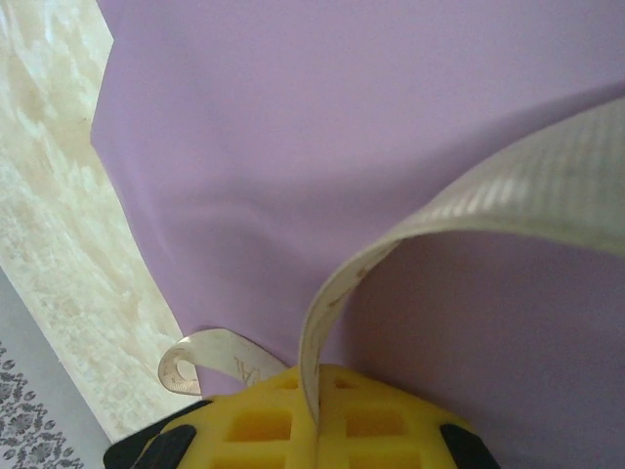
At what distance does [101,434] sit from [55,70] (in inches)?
26.86

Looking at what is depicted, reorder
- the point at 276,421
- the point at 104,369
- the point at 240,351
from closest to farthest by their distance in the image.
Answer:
the point at 276,421 → the point at 240,351 → the point at 104,369

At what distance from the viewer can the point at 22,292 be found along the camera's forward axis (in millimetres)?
475

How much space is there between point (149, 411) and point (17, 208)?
0.724 feet

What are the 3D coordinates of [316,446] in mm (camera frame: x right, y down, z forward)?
(1, 34, 63)

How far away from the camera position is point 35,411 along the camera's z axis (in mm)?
593

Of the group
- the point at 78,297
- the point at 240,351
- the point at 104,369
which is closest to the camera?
the point at 240,351

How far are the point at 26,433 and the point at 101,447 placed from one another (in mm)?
123

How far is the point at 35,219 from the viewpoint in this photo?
0.312m

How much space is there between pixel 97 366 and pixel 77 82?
340 mm

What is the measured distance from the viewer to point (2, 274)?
0.562m

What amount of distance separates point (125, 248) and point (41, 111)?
0.296 ft

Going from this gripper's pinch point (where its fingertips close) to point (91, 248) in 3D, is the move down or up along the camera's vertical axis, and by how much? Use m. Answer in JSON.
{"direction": "up", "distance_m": 0.028}

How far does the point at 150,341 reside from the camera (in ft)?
0.915

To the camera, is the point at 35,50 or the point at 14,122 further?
the point at 14,122

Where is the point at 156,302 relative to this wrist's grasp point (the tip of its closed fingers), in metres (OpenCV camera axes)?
(-0.098, 0.005, 0.147)

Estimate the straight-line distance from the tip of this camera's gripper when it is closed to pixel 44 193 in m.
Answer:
0.273

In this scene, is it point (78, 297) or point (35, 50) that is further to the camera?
point (78, 297)

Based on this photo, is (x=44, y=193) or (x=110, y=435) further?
(x=110, y=435)

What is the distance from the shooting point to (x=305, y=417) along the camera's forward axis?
0.220ft

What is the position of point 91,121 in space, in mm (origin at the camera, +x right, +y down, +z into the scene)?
(-110, -58, 189)

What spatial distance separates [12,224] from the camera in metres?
0.361

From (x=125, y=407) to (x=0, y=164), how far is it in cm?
27.9

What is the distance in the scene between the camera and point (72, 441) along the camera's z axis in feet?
2.069

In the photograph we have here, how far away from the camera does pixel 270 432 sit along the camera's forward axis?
72 millimetres

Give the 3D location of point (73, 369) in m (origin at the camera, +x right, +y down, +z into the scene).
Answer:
(-0.317, 0.174, 0.504)

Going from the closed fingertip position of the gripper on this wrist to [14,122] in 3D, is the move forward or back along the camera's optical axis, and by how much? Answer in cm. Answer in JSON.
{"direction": "forward", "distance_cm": 15.4}
